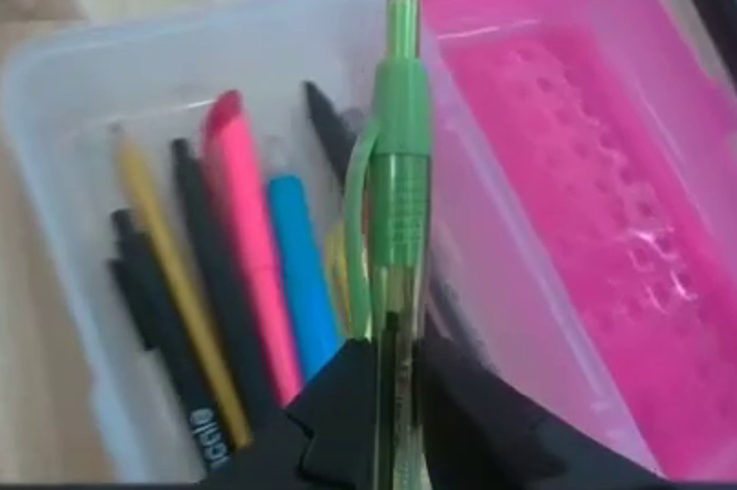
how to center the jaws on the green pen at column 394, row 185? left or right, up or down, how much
0.001 m to the left, 0.032 m up
